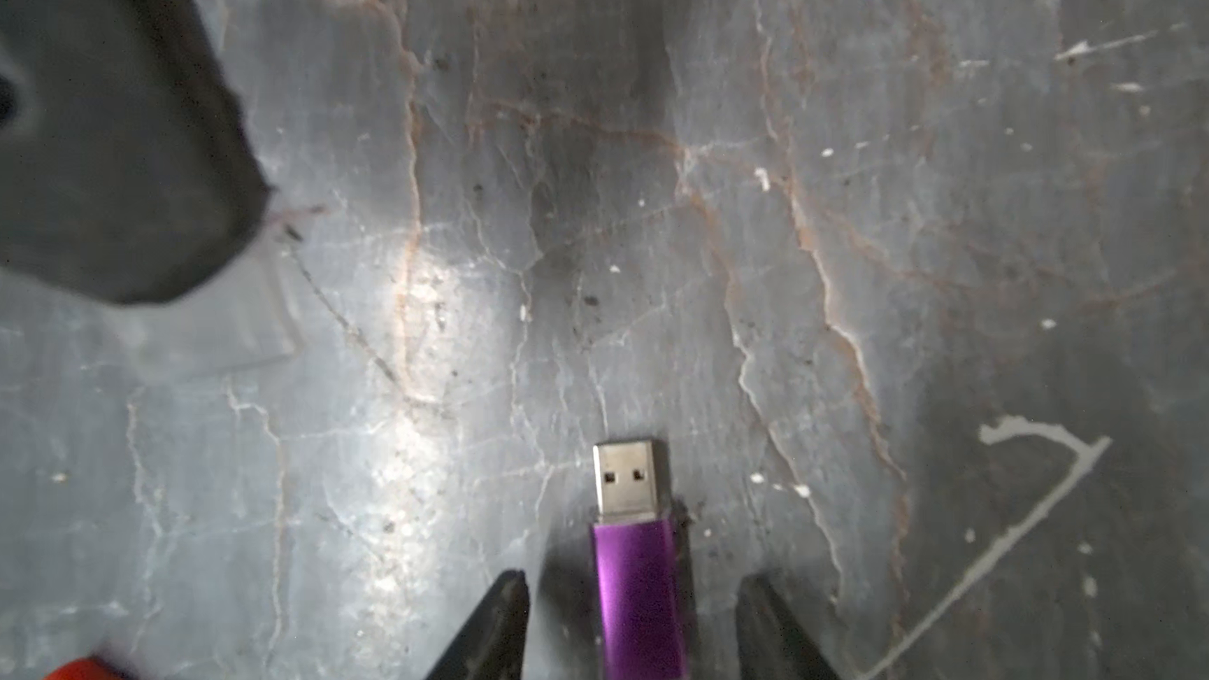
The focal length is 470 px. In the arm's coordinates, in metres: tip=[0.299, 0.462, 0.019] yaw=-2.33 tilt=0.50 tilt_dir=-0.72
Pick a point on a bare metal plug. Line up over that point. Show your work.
Bare metal plug: at (628, 482)
Spot straight below the gripper: (640, 595)
Error right in the picture ≈ -0.003 m
Error up in the picture ≈ 0.021 m
Picture right, in the arm's axes = (cos(yaw), sin(yaw)) = (cos(-2.33), sin(-2.33)) = (-0.688, -0.725)
Picture up, in the arm's axes = (-sin(yaw), cos(yaw)) = (0.725, -0.688)
Move = error right × picture right + error up × picture up = -0.003 × (-0.688, -0.725) + 0.021 × (0.725, -0.688) = (0.017, -0.012) m
Goal = tip + move = (0.299, 0.462) + (0.017, -0.012) = (0.316, 0.450) m
Length of the move = √(0.017² + (-0.012)²) = 0.021 m
Already lined up (within 0.02 m)? 0.021 ≥ 0.02, so no
